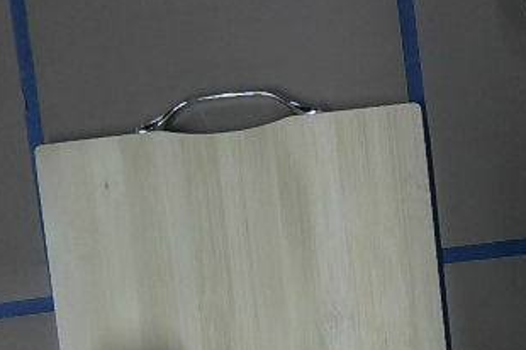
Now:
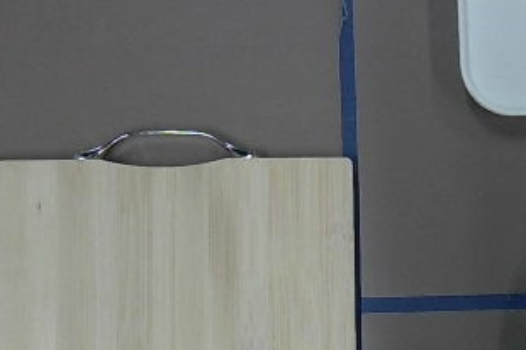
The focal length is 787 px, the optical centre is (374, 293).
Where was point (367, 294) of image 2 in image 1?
[448, 244]
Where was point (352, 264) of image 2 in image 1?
[430, 214]
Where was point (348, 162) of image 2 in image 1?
[416, 107]
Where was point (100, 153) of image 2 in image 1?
[161, 124]
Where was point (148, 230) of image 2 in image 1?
[218, 199]
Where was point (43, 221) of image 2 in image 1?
[112, 200]
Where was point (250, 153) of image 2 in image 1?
[313, 109]
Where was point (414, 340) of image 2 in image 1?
[501, 287]
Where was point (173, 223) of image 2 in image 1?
[243, 189]
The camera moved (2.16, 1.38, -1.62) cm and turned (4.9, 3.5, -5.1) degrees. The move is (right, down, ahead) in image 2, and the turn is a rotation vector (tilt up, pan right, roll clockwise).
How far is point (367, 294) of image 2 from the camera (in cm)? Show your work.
Match in image 1: (448, 244)
Lens distortion: small
Without the rotation = (448, 244) rotated by (-4.9, -3.5, 5.1) degrees = (401, 316)
Disparity in x = 401 − 367 = 34 px
Pixels from centre = 401 − 374 = 27 px
Depth = (focal length × move right − pixels from centre × move ahead) ÷ disparity = (787 × 2.16 − 27 × (-1.62)) ÷ 34 = (1699.92 − (-43.74)) ÷ 34 = 1743.66 ÷ 34 = 51.3 cm
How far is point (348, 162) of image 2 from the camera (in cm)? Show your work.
Match in image 1: (416, 107)
Lens distortion: small
Without the rotation = (416, 107) rotated by (-4.9, -3.5, 5.1) degrees = (381, 179)
Disparity in x = 381 − 348 = 33 px
Pixels from centre = 381 − 374 = 7 px
Depth = (focal length × move right − pixels from centre × move ahead) ÷ disparity = (787 × 2.16 − 7 × (-1.62)) ÷ 33 = (1699.92 − (-11.34)) ÷ 33 = 1711.26 ÷ 33 = 51.9 cm
